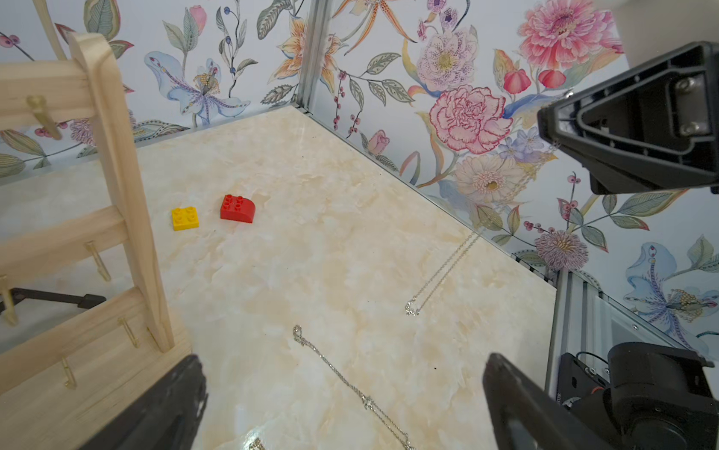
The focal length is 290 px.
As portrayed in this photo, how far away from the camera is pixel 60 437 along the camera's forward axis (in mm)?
230

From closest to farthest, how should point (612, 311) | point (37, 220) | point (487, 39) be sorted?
point (37, 220) < point (487, 39) < point (612, 311)

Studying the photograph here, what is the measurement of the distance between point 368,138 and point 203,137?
39.7cm

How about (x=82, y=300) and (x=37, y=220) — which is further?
(x=37, y=220)

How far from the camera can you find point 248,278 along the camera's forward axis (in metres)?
0.384

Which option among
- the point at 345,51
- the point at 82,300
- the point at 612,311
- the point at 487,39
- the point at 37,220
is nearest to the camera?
the point at 82,300

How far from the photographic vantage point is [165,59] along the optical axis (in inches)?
18.34

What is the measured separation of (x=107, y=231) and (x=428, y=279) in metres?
0.420

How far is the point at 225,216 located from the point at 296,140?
27.5 cm

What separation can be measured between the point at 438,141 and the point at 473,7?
24.1cm

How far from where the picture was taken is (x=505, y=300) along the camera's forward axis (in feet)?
1.672

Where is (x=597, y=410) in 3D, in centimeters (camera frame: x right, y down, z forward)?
(27.4, 19.9, 35.8)

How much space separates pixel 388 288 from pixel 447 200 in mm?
343

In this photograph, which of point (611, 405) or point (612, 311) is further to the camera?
point (612, 311)

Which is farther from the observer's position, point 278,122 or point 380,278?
point 278,122

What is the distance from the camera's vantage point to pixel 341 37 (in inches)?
26.59

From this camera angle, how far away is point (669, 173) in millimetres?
142

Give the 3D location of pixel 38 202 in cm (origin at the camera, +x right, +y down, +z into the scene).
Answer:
(-42.5, -2.8, 35.6)

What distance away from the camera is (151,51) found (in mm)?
442

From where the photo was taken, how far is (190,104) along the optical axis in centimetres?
54.8

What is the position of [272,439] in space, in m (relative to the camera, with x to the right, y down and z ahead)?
(-0.085, 0.194, 0.285)

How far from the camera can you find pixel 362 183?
0.603 m

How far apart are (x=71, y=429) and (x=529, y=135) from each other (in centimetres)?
72.2
